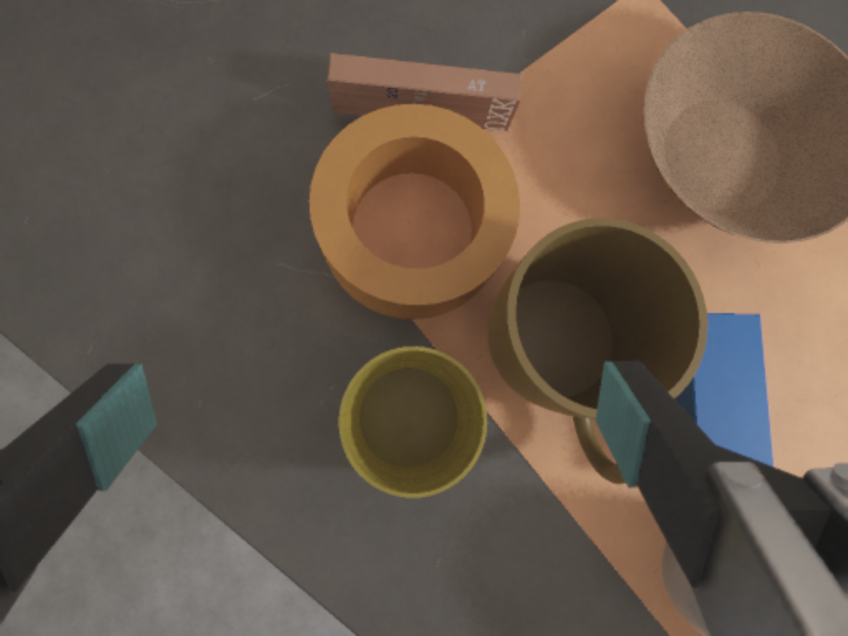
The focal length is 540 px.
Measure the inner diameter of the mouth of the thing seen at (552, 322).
roughly 8.6 centimeters
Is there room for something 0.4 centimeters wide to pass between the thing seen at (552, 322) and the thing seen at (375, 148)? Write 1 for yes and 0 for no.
1
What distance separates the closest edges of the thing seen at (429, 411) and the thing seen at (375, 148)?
roughly 2.5 centimeters
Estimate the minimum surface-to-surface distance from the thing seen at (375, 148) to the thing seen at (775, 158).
roughly 8.2 centimeters
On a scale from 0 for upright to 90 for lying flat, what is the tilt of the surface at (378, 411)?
roughly 90°
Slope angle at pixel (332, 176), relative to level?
roughly 0°
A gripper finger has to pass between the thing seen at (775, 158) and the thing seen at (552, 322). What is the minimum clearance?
roughly 5.3 centimeters
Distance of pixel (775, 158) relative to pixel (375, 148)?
roughly 27.1 centimeters
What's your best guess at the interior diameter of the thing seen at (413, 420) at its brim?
roughly 6.6 centimeters
